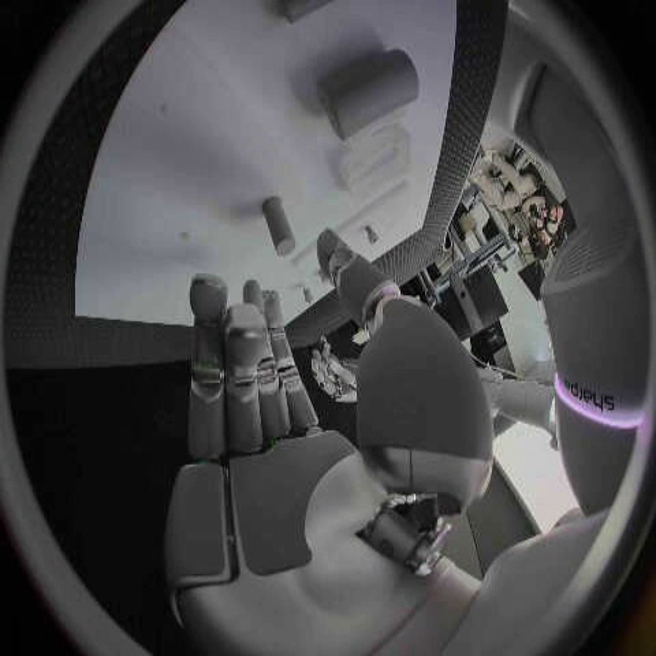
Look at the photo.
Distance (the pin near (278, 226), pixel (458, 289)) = 140 centimeters
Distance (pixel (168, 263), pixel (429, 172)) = 31 centimeters
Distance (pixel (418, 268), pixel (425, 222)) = 34 centimeters
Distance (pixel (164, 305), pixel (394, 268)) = 51 centimeters
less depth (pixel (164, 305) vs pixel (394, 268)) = pixel (164, 305)
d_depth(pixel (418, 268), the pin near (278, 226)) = 51 centimeters
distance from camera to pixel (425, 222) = 33 centimeters
